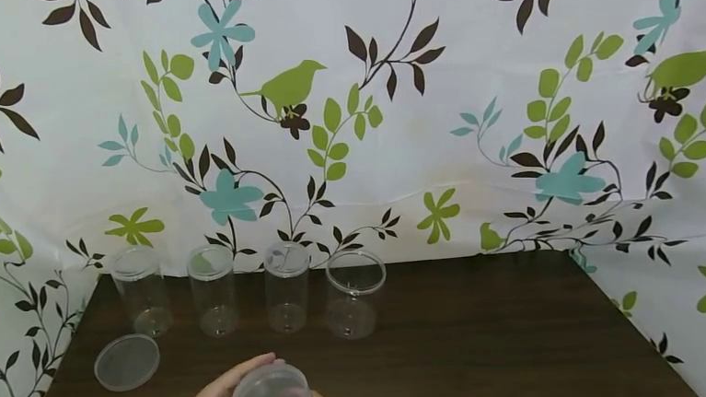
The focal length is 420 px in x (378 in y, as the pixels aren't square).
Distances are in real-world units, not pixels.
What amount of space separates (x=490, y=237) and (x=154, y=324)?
26.86 inches

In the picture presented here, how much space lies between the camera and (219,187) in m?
0.649

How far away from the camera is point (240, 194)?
2.198 ft

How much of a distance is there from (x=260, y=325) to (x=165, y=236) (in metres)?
0.254

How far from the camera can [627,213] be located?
2.800ft

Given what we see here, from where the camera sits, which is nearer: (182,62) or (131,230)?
(182,62)

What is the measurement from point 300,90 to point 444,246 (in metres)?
0.486

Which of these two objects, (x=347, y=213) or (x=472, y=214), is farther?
(x=472, y=214)

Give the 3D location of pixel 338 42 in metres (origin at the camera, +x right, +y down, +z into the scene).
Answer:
(-0.018, -0.220, 0.524)

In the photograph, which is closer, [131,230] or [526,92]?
[526,92]

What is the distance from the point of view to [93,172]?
0.560m

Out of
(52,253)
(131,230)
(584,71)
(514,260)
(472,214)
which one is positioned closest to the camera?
(52,253)

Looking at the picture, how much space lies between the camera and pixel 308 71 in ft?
1.743

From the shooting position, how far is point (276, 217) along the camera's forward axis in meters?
0.722

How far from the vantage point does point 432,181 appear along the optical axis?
76.4 cm

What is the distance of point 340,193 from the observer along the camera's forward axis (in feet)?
2.327

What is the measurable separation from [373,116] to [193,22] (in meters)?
0.284

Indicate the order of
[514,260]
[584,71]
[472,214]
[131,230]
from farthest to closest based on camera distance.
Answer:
[514,260] → [472,214] → [131,230] → [584,71]

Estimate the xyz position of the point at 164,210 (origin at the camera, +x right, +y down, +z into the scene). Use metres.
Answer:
(-0.339, 0.025, 0.723)

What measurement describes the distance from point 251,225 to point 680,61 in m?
0.692

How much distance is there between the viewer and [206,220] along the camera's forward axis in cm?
75.9

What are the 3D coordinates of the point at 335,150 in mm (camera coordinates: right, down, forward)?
(-27, -79, 630)

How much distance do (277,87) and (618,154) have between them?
552 millimetres
